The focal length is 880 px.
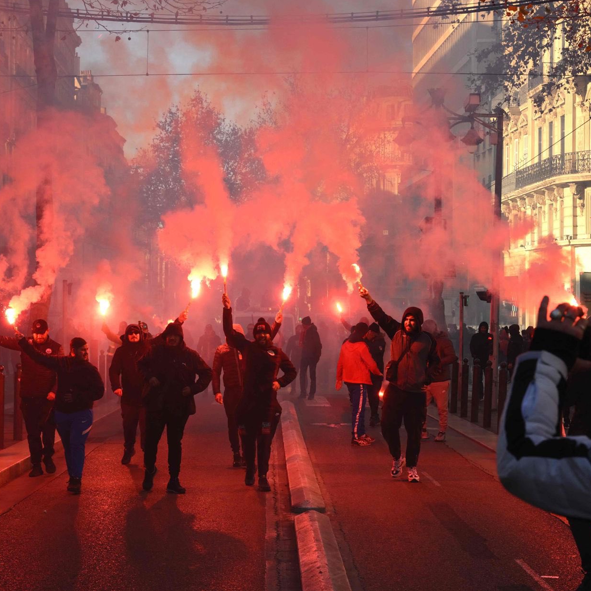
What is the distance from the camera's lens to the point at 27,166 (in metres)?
18.9

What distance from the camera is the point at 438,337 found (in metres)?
12.9

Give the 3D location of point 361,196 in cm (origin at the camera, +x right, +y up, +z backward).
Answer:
(333, 503, -4470)

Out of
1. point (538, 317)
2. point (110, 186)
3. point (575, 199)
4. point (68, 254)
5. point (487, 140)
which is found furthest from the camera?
point (110, 186)

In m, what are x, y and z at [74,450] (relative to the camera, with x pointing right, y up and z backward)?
(-2.17, -1.52, -8.64)

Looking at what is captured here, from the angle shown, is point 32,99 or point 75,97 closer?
point 32,99

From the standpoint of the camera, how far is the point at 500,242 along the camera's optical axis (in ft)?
74.4

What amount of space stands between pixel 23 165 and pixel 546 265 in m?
25.9

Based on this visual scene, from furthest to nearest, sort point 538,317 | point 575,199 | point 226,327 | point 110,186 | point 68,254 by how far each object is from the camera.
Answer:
point 110,186 > point 575,199 > point 68,254 > point 226,327 > point 538,317

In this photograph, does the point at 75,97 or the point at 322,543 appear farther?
the point at 75,97

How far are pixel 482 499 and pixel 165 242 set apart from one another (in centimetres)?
1652

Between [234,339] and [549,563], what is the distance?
4.02 m

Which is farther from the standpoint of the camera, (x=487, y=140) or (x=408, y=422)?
(x=487, y=140)

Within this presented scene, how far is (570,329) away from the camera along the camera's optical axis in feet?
8.18

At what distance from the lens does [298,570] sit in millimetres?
6113

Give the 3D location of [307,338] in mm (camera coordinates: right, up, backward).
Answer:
(255, -941, -19183)

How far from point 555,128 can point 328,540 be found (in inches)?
1492

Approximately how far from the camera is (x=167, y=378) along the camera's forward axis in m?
8.59

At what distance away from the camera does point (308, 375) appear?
91.5 ft

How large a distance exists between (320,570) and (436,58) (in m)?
72.8

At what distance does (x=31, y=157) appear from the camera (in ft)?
59.3

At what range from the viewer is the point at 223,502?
8283mm

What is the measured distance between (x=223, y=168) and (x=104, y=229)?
13409mm
